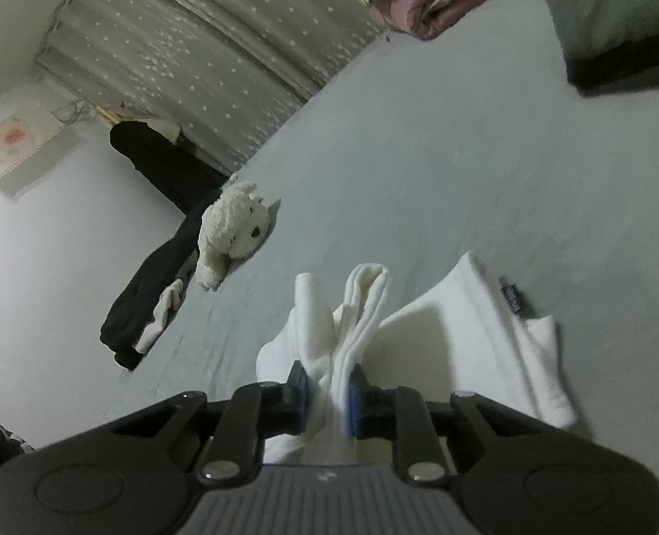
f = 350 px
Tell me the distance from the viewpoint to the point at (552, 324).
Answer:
Around 15.4 cm.
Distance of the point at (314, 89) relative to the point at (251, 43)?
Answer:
51.5 cm
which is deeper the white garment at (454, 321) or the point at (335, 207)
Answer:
The point at (335, 207), I'd say.
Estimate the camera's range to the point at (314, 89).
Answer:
The camera is 203.8 cm from the point at (314, 89).
